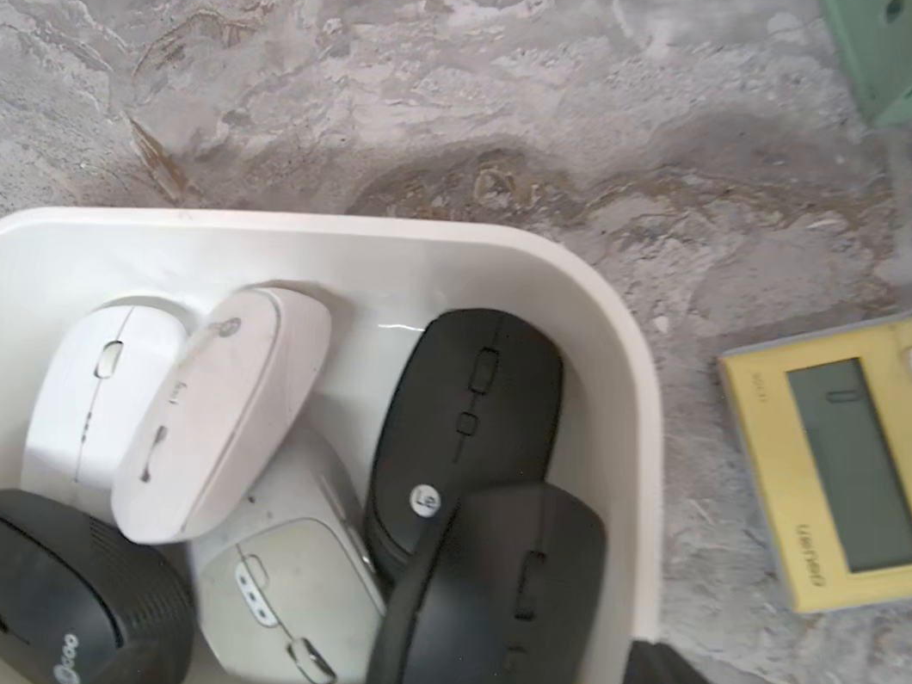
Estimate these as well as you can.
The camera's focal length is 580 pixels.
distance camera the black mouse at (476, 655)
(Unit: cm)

Roughly 16.3 centimeters.

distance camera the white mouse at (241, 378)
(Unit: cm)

Roughly 18.9 centimeters.

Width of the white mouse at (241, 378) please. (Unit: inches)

Roughly 1.8 inches.

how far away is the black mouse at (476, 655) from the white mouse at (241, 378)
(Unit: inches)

Roughly 4.2 inches.

